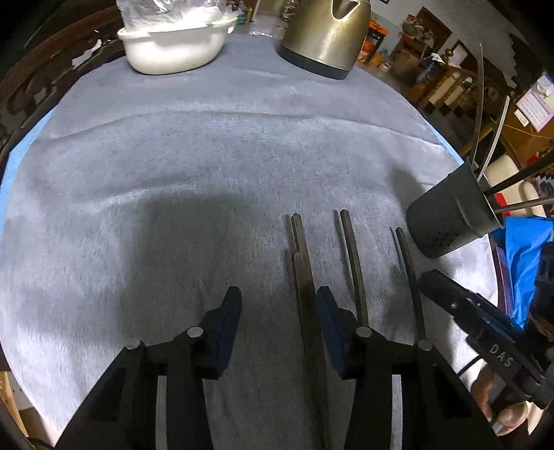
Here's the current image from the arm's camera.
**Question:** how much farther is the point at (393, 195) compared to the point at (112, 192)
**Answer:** 9.2 centimetres

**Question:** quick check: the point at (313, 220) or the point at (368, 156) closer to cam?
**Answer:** The point at (313, 220)

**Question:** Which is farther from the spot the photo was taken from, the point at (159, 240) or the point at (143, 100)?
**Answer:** The point at (143, 100)

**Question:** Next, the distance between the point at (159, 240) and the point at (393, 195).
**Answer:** 25.8 centimetres

